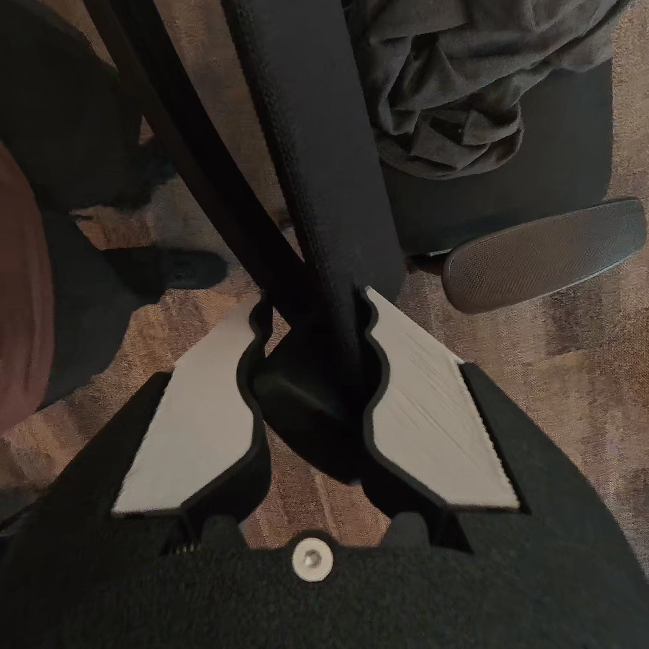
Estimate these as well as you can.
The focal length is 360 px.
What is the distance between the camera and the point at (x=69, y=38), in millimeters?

Around 401 millimeters.

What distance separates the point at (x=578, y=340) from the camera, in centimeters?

Around 114.9 centimeters.

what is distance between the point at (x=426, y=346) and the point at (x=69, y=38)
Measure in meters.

Around 0.543 meters.

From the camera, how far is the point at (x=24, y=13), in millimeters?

Around 351 millimeters.

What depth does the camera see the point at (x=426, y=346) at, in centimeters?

Around 10.3 centimeters.

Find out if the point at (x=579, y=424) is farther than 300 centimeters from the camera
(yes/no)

No.

